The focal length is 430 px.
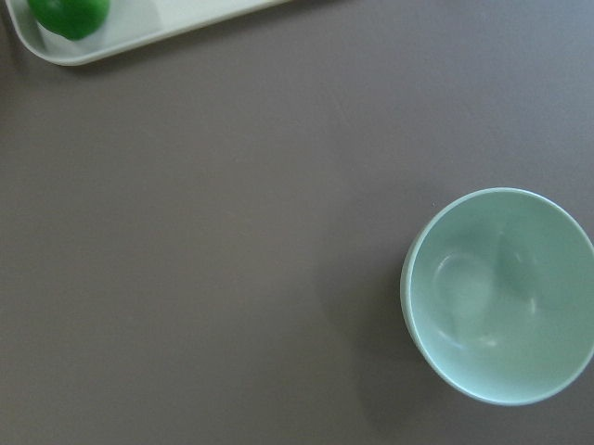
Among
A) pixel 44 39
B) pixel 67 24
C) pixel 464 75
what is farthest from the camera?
pixel 464 75

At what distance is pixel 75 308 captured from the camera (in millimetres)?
290

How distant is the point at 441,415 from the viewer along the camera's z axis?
315 mm

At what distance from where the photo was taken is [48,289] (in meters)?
0.29

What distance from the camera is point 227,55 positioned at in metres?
0.32

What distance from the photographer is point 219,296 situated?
0.993 ft

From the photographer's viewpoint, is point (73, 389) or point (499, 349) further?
point (499, 349)

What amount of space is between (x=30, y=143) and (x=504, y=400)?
1.160 feet

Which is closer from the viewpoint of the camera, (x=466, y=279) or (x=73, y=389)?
(x=73, y=389)

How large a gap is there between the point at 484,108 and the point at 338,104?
0.387 feet

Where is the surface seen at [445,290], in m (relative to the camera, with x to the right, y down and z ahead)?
(0.111, 0.049, 0.321)

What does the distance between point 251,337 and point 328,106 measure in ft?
0.59

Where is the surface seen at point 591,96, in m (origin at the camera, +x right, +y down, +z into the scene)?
(0.244, -0.106, 0.355)

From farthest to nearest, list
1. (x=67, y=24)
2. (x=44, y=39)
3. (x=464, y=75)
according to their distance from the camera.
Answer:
(x=464, y=75) → (x=44, y=39) → (x=67, y=24)

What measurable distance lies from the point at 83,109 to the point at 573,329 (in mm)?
371

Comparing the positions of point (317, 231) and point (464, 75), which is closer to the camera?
point (317, 231)

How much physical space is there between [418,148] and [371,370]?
0.17 metres

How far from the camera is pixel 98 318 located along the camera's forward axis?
29.1 cm

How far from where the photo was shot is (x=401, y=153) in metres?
0.33

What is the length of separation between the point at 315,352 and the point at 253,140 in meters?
0.16

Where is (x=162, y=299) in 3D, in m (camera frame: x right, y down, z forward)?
(-0.093, 0.052, 0.297)

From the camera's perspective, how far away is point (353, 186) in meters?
0.32

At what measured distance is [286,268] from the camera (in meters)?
0.31
